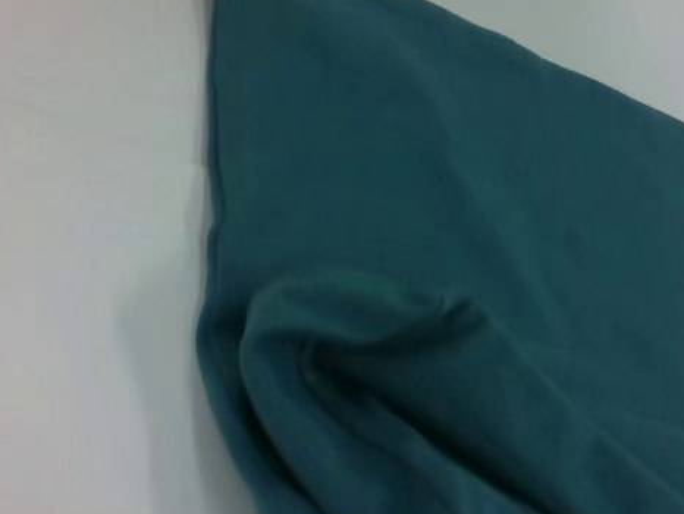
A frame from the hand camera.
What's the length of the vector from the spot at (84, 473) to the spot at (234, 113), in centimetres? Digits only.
16.2
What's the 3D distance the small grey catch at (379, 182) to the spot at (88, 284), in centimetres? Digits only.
Not visible.
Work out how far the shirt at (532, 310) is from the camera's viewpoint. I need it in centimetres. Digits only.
34.8
